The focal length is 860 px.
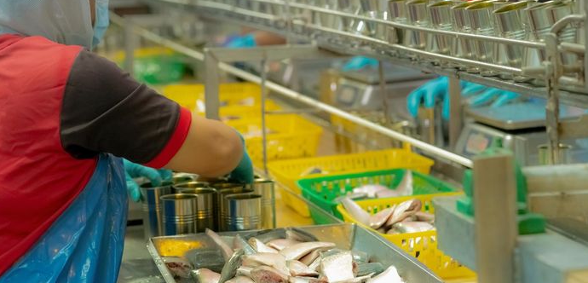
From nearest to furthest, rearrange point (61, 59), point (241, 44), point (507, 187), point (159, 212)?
point (507, 187) → point (61, 59) → point (159, 212) → point (241, 44)

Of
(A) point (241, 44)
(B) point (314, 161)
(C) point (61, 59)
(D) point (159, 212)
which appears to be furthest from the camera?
(A) point (241, 44)

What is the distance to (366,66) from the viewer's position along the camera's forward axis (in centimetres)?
423

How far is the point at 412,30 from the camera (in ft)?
7.07

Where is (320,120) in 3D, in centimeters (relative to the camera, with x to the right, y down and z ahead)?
(12, -10, 395)

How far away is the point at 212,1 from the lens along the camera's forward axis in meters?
4.66

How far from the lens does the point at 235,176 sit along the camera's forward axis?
2504 mm

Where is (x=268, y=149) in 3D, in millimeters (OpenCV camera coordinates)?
(-97, 31, 3307)

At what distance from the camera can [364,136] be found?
342cm

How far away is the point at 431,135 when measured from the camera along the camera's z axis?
3131 mm

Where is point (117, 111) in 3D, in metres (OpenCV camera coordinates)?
(-0.38, -0.06, 1.82)

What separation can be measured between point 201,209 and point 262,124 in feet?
2.52

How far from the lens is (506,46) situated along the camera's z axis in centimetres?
176

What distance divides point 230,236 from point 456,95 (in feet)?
3.48

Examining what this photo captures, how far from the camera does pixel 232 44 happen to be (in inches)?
211

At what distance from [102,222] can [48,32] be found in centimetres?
48

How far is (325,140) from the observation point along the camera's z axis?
392cm

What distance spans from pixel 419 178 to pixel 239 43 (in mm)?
2636

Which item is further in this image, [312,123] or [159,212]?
[312,123]

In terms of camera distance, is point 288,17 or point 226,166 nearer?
point 226,166

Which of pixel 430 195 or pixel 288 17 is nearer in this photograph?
pixel 430 195

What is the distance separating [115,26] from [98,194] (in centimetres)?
497

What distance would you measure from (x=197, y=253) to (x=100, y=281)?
0.25m
